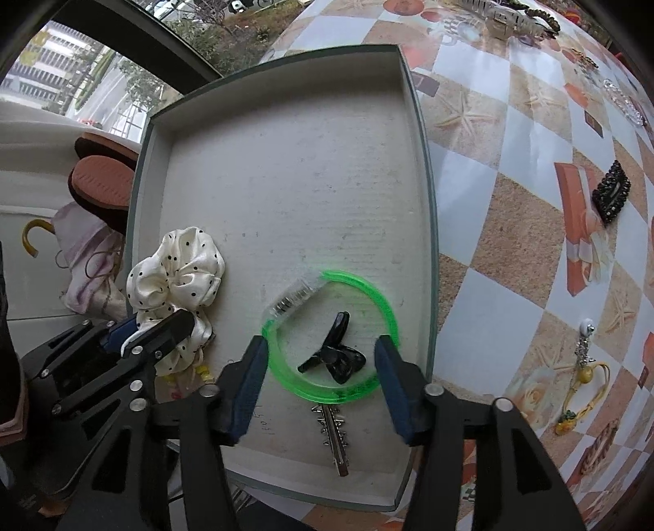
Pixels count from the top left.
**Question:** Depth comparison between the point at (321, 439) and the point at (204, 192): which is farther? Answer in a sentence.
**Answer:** Seen from the camera, of the point at (321, 439) and the point at (204, 192) the further one is the point at (204, 192).

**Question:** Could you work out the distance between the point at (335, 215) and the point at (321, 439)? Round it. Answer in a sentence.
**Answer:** The direct distance between the point at (335, 215) and the point at (321, 439) works out to 15 cm.

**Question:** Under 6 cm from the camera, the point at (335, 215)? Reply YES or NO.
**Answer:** NO

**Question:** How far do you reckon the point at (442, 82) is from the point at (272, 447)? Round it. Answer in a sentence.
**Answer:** The distance separating the point at (442, 82) and the point at (272, 447) is roughly 30 cm.

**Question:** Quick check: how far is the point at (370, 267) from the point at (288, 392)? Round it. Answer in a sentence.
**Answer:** The point at (370, 267) and the point at (288, 392) are 9 cm apart.

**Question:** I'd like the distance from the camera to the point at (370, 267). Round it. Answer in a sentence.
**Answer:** The range from the camera to the point at (370, 267) is 14 cm.

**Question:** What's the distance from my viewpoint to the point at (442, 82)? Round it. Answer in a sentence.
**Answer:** The distance between the camera and the point at (442, 82) comes out to 12 cm.

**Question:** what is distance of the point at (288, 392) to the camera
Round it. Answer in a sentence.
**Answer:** From the lens, the point at (288, 392) is about 15 cm away.

